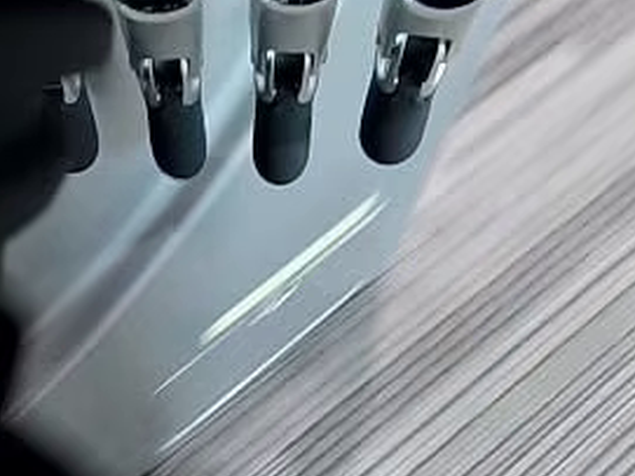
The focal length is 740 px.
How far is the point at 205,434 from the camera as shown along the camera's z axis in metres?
0.390

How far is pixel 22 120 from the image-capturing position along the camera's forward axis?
55 mm

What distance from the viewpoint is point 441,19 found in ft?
0.473

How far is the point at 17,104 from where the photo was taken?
0.054m

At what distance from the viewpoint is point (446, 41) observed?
0.156m

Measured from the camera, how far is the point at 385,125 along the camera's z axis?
178 mm

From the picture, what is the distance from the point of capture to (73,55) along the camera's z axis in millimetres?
62
